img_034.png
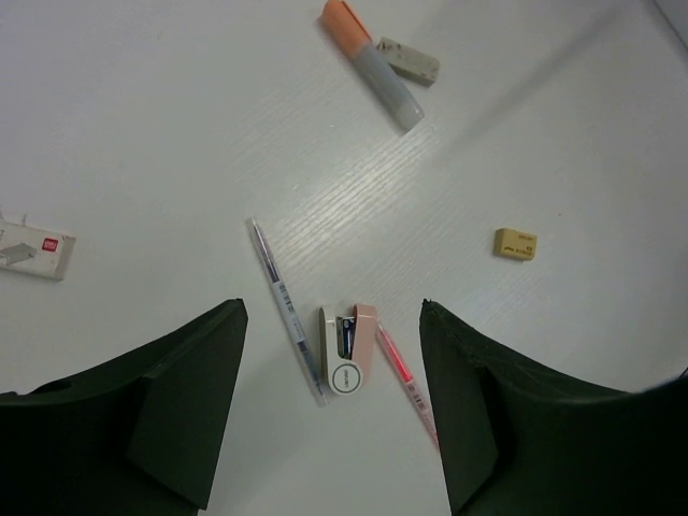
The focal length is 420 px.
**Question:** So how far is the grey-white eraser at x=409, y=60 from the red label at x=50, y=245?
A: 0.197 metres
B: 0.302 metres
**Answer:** B

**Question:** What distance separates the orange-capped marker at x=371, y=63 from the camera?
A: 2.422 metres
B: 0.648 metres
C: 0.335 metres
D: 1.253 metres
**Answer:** C

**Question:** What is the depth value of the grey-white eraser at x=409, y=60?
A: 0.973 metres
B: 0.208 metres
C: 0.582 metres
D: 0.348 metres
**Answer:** D

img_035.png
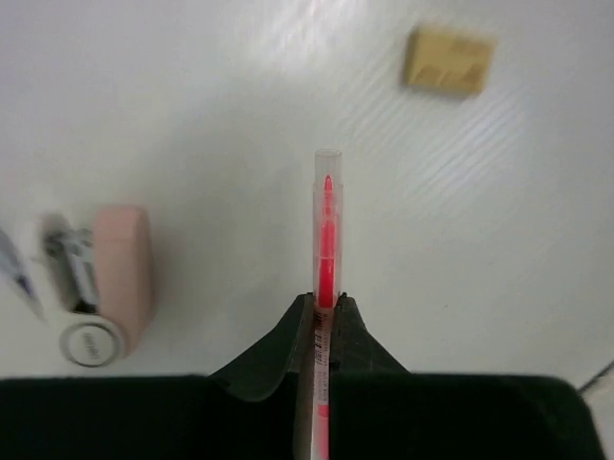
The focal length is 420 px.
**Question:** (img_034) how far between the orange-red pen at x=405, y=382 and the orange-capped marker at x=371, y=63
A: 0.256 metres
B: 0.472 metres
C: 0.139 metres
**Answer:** A

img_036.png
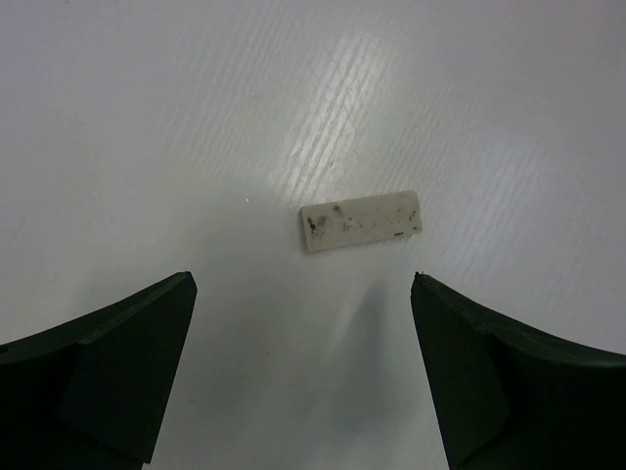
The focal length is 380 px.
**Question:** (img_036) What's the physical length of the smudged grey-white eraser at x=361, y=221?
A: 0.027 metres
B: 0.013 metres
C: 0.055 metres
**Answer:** C

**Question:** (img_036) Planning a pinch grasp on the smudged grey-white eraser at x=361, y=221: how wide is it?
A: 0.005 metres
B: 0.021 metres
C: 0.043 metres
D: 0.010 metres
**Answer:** B

